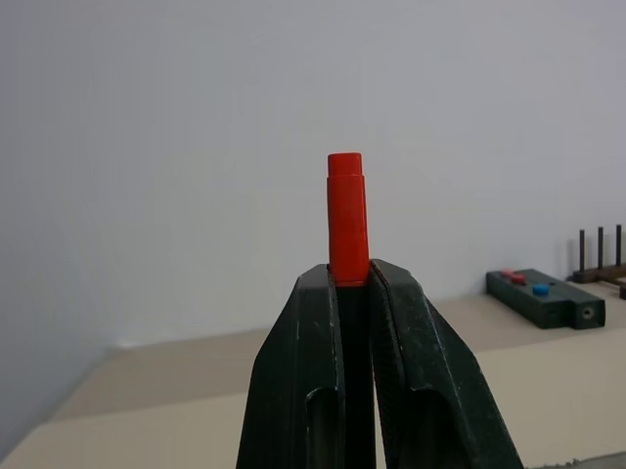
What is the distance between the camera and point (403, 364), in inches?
~2.5 in.
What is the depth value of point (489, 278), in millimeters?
~665 mm.
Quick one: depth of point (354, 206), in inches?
~3.8 in.
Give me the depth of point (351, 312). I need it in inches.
~3.5 in.
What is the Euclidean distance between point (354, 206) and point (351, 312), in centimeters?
~2.6 cm.
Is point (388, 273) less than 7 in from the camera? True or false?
True.
